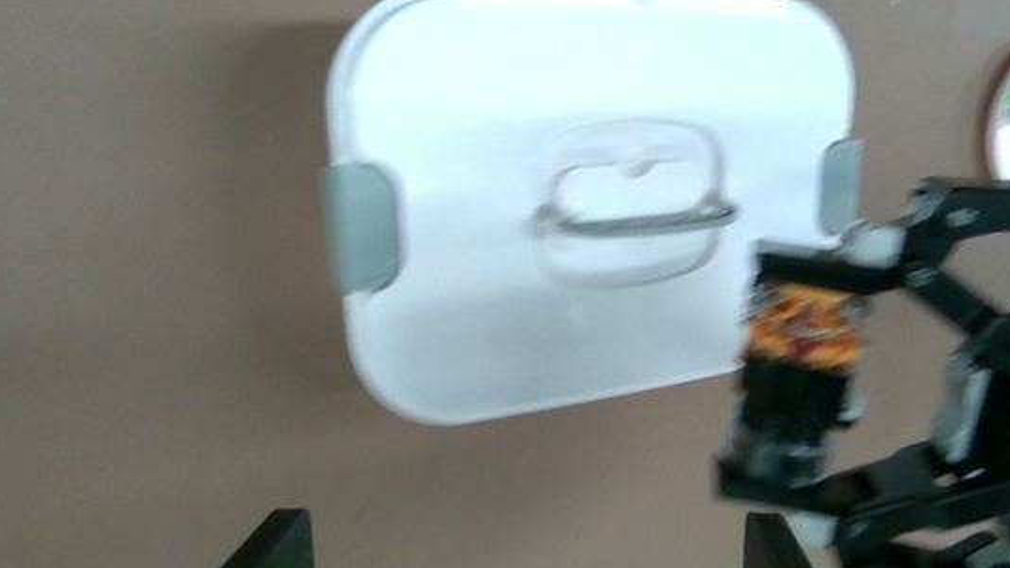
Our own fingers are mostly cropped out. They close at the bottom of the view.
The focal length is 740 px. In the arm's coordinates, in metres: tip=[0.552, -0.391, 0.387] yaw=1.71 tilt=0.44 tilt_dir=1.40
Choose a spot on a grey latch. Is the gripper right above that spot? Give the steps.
Grey latch: pixel (360, 192)
Going straight down, the gripper lands at: (362, 307)
Gap right in the image ≈ 0.003 m
Gap up in the image ≈ 0.060 m
Image right, in the arm's axes = (cos(yaw), sin(yaw)) = (cos(1.71), sin(1.71)) = (-0.139, 0.990)
Image up, in the arm's axes = (-sin(yaw), cos(yaw)) = (-0.990, -0.139)
Move = gap right × image right + gap up × image up = 0.003 × (-0.139, 0.990) + 0.060 × (-0.990, -0.139) = (-0.060, -0.005) m
Goal = tip + move = (0.552, -0.391) + (-0.060, -0.005) = (0.492, -0.396) m
Length of the move = √((-0.060)² + (-0.005)²) = 0.060 m
Lined up (within 0.02 m)? 0.060 ≥ 0.02, so no
